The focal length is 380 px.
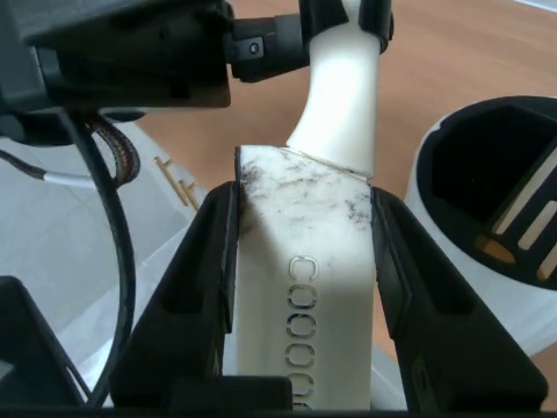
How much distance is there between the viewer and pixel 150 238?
4.309 feet

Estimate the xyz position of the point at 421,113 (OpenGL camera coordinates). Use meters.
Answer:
(0.200, 0.134, -0.528)

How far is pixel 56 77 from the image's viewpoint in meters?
0.131

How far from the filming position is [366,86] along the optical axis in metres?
0.144

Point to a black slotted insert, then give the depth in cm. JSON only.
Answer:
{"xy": [534, 199], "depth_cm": 21.8}

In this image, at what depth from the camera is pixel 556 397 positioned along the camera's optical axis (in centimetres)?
31.2

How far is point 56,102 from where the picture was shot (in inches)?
5.33

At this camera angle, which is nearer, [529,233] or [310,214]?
[310,214]

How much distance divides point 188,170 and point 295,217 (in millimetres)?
451

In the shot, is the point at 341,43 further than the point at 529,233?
No

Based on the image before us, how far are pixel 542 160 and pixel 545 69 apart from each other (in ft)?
1.338

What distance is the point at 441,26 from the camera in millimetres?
635

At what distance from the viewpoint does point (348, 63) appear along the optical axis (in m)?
0.145

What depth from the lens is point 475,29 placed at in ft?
2.006

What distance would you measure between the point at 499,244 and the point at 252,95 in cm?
49.6

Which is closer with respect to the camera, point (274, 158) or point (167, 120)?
point (274, 158)

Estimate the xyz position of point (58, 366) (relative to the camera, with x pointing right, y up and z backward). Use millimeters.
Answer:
(-285, -204, -484)
